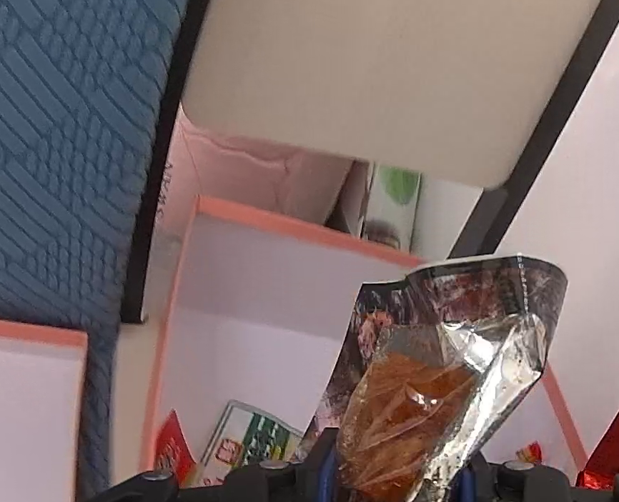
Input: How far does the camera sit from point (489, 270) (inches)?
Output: 5 in
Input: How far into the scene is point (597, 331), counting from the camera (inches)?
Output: 21 in
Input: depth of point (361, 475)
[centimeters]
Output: 12 cm
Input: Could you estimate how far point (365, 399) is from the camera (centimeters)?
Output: 13 cm
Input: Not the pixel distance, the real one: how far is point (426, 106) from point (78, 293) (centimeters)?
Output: 28 cm
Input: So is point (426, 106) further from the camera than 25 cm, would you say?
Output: yes
